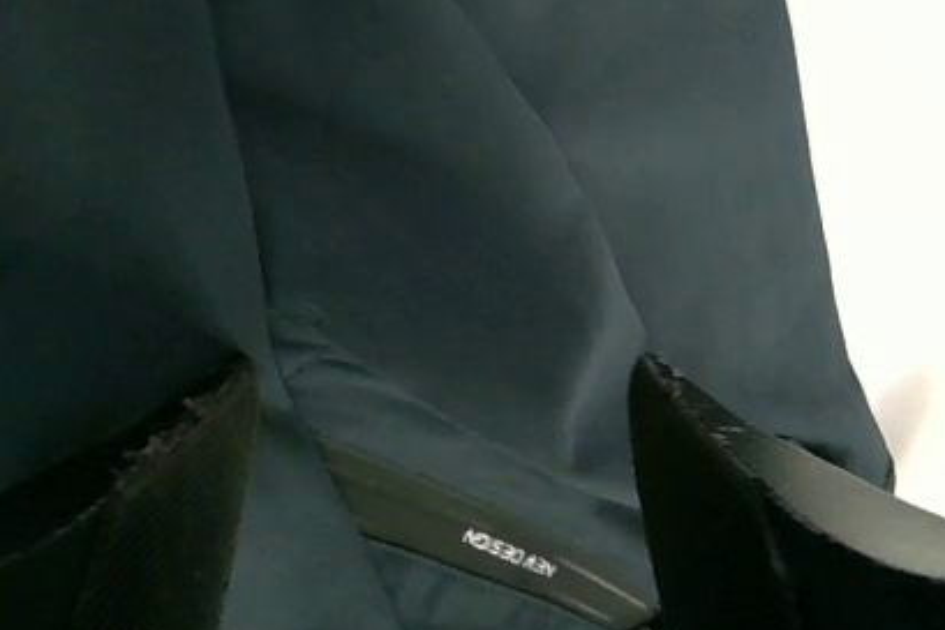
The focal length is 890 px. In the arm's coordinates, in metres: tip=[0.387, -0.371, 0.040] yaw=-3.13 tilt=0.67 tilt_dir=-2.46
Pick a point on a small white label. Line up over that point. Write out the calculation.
Small white label: pixel (479, 541)
Going straight down, the gripper lands at: (426, 341)
Error right in the image ≈ 0.016 m
Error up in the image ≈ -0.065 m
Image right, in the arm's axes = (cos(yaw), sin(yaw)) = (cos(-3.13), sin(-3.13)) = (-1.000, -0.012)
Image up, in the arm's axes = (-sin(yaw), cos(yaw)) = (0.012, -1.000)
Move = error right · image right + error up · image up = 0.016 · (-1.000, -0.012) + (-0.065) · (0.012, -1.000) = (-0.017, 0.065) m
Goal = tip + move = (0.387, -0.371) + (-0.017, 0.065) = (0.370, -0.306) m
Length of the move = √((-0.017)² + 0.065²) = 0.067 m
Lined up already (within 0.02 m)? 0.067 ≥ 0.02, so no
